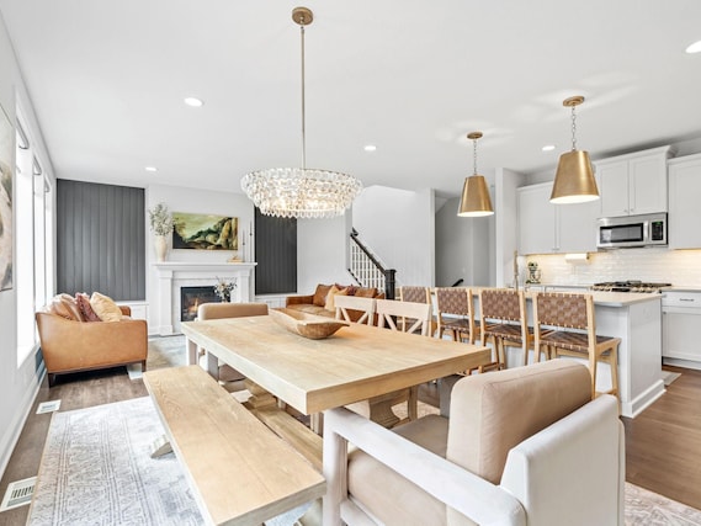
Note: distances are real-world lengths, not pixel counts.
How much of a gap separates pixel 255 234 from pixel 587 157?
6186 millimetres

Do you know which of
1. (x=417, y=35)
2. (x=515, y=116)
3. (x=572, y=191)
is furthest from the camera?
(x=515, y=116)

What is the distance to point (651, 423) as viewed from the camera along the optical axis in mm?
2637

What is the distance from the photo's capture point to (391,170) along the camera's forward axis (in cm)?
552

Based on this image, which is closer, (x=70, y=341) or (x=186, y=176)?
(x=70, y=341)

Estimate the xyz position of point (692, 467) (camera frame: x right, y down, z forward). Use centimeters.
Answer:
(195, 117, 205)

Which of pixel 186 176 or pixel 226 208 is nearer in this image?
pixel 186 176

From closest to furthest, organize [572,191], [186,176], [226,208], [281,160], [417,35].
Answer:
[417,35], [572,191], [281,160], [186,176], [226,208]

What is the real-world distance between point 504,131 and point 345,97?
6.00ft

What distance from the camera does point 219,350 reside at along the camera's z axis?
78.3 inches

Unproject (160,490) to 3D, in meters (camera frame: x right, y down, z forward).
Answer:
(-0.98, 1.19, 1.99)

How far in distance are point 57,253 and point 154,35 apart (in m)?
5.13

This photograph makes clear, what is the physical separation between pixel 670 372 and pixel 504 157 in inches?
121

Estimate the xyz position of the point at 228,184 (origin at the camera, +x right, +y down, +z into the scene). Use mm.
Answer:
(-2075, -1349, 6489)

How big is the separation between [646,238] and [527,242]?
1.46m

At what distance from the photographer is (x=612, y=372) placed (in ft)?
8.98

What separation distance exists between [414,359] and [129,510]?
5.08 ft

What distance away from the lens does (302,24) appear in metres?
2.21

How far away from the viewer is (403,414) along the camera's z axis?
290cm

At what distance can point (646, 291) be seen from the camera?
163 inches

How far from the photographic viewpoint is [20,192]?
138 inches

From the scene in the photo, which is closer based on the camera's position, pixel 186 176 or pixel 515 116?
pixel 515 116

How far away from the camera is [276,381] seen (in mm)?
1408
